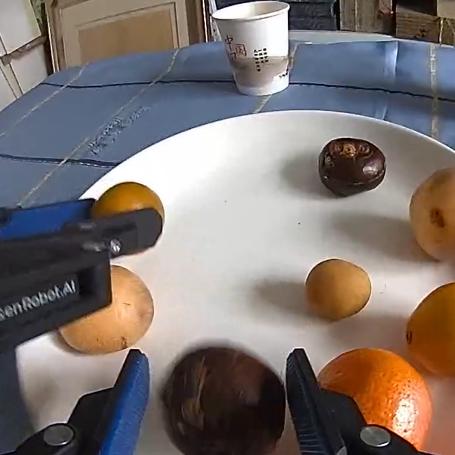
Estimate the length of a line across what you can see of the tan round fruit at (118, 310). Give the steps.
Physical span ≈ 4.3 cm
Edge pixels: (84, 352), (143, 282)
Span in the image = √((143 − 84)² + (352 − 282)²) = 92 px
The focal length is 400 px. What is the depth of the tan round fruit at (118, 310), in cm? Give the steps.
Depth = focal length × physical span / span in the image = 400 × 4.3 / 92 = 18.7 cm
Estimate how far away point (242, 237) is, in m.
0.226
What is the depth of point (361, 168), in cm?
21.7
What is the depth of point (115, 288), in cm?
17.6
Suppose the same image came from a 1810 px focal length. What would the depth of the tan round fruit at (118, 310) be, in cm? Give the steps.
Depth = focal length × physical span / span in the image = 1810 × 4.3 / 92 = 84.6 cm
